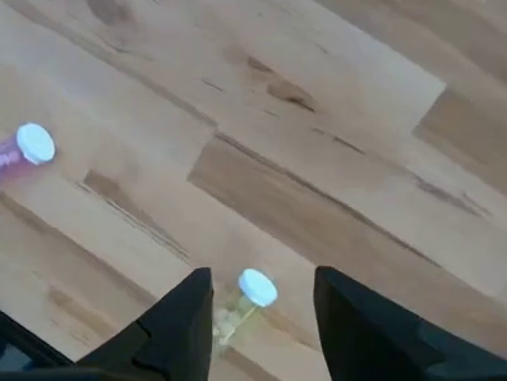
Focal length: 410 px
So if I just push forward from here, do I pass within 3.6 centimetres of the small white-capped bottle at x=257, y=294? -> nope
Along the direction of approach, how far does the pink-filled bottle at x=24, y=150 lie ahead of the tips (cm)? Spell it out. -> seventeen centimetres
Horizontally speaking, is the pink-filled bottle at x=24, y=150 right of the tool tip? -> nope
